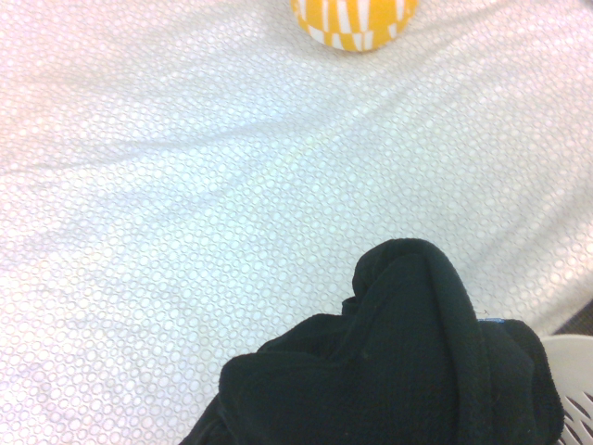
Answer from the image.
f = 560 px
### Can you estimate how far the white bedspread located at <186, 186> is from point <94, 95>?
25.2 cm

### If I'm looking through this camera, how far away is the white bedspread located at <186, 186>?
93.1 cm

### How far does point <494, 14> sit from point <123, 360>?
85.2 cm

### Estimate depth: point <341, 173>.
92.0 cm

